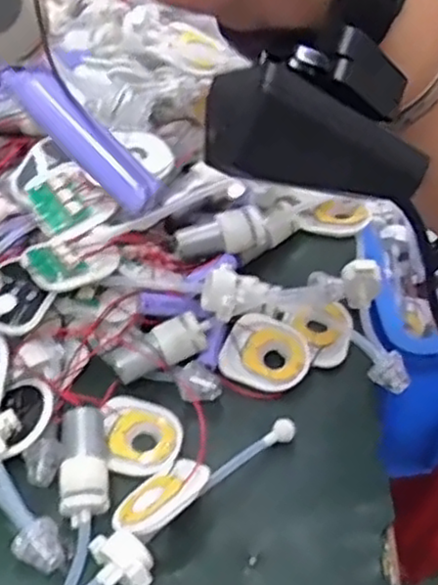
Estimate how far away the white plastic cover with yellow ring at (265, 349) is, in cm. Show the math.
Edge pixels: (227, 336), (308, 373)
Physical span ≈ 6.0 cm
Apparent span = sqrt((308 - 227)^2 + (373 - 336)^2) = 89 px
Focal length ≈ 700 px
Depth = focal length * physical span / apparent span = 700 * 6.0 / 89 = 47.2 cm
